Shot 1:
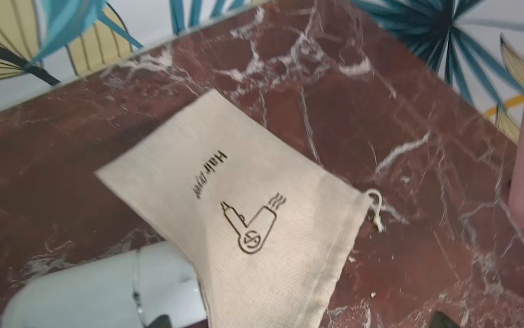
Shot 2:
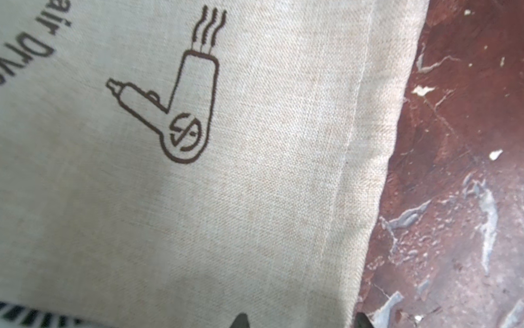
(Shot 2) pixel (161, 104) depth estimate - 145 mm
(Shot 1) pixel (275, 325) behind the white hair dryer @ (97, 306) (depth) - 53 mm
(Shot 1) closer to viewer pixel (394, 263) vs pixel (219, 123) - pixel (394, 263)
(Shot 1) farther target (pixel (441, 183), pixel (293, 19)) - pixel (293, 19)
